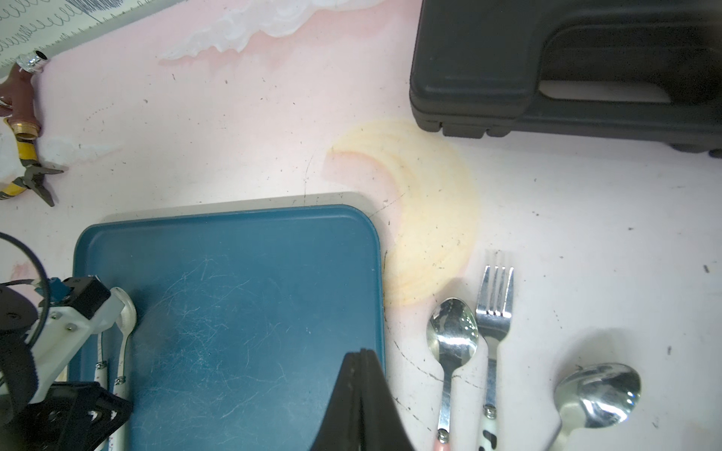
the depth move for the spoon at (125,312) to reach the black case at (487,58), relative to the camera, is closer
Increasing the gripper's distance from the spoon at (125,312) requires a lateral move to the right.
To place the spoon at (125,312) at the black case at (487,58), the robot would have to move it horizontally to the right in the image.
Looking at the image, the black case at (487,58) is positioned relative to the spoon at (125,312) in this vertical direction: up.
